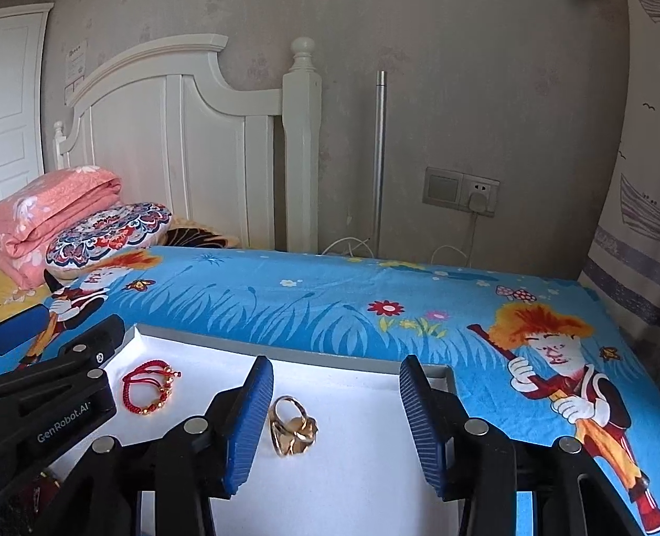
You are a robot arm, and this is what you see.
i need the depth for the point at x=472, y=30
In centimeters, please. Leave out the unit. 53.0
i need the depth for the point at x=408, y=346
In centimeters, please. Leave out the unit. 30.5
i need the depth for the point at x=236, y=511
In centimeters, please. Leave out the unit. 15.2
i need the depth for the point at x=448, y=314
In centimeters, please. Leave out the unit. 35.4
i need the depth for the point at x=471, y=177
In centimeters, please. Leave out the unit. 67.1
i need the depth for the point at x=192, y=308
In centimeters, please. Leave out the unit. 35.7
